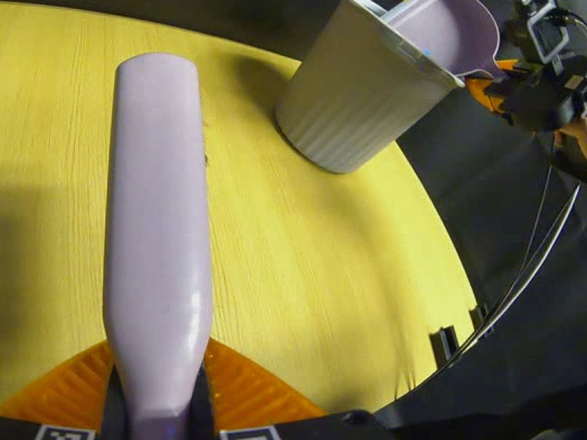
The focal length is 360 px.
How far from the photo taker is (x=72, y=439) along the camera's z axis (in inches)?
2.34

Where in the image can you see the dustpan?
[448, 28]

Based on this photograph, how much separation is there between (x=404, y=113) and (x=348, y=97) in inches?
3.12

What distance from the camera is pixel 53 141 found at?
29.6 centimetres

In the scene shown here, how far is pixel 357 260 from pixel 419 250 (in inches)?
7.29

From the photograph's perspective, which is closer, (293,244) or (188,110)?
(188,110)

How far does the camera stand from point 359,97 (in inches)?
17.26

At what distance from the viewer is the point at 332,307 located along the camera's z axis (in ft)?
1.36

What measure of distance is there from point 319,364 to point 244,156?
0.996 ft

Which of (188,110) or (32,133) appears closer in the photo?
(188,110)

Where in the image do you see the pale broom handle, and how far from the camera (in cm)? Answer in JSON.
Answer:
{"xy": [154, 214], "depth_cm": 10.7}

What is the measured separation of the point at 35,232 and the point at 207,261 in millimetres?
227

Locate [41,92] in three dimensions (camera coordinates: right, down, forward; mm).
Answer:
(-284, -170, 313)

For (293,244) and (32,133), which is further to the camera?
(293,244)

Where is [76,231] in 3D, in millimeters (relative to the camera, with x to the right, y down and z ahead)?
(-187, 16, 271)

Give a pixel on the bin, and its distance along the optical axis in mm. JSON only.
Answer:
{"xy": [352, 92], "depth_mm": 437}

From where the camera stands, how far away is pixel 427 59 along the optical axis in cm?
35.4

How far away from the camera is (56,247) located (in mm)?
252

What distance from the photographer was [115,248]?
101 millimetres

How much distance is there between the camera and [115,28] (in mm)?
458
